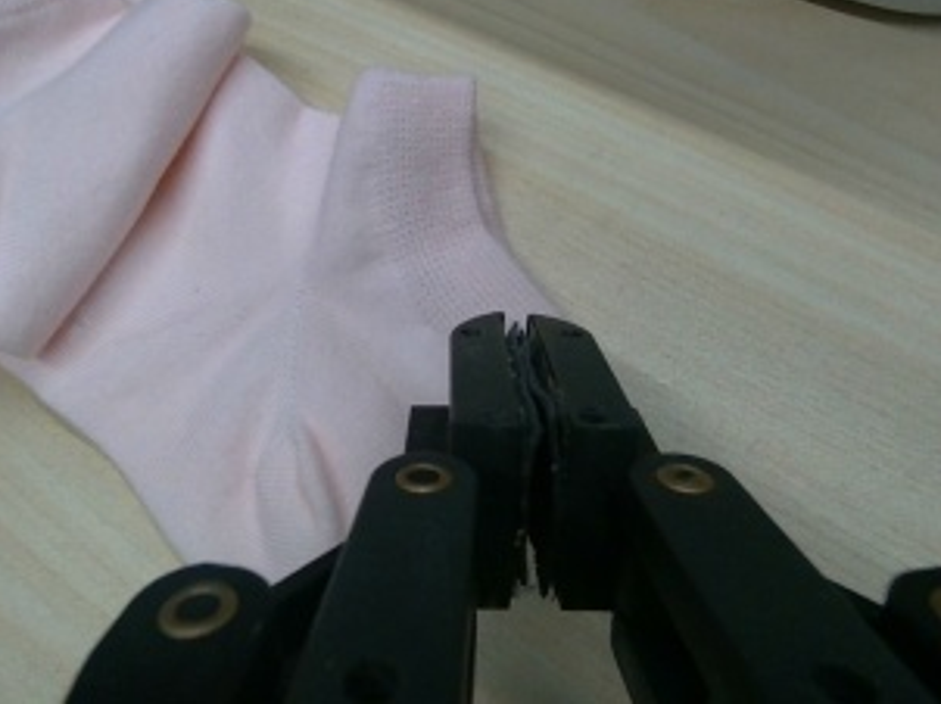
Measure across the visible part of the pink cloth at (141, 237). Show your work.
True span ~ 8.9 cm
Edges: (77, 425), (223, 1)
Apparent span = sqrt((223 - 77)**2 + (425 - 1)**2) = 448 px
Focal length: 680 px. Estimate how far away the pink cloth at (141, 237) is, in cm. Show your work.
Distance from the camera = focal length * true span / apparent span = 680 * 8.9 / 448 = 13.5 cm
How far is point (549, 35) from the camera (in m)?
0.151
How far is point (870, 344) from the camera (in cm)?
11.4
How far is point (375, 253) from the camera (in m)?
0.109
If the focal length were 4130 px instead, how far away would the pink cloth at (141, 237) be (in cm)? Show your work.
Distance from the camera = focal length * true span / apparent span = 4130 * 8.9 / 448 = 82.0 cm
